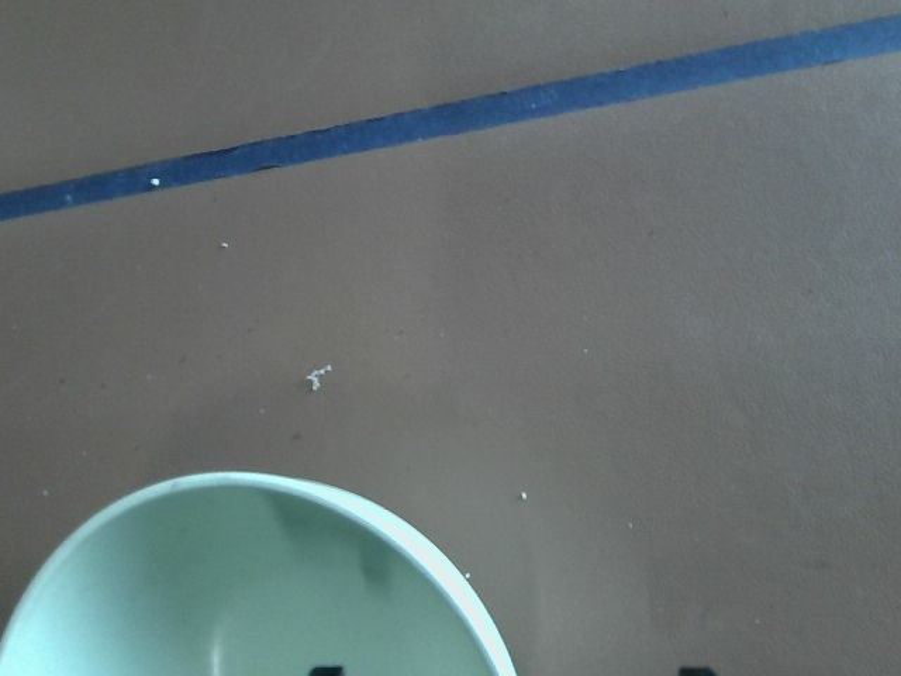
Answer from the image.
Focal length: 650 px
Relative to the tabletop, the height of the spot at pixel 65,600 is 5.3 cm.
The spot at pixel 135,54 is 0.0 cm above the tabletop.
